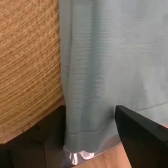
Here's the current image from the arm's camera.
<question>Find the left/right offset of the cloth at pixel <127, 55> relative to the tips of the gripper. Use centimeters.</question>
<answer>Right 2.7 cm.</answer>
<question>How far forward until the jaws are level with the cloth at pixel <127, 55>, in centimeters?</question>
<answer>1.9 cm.</answer>
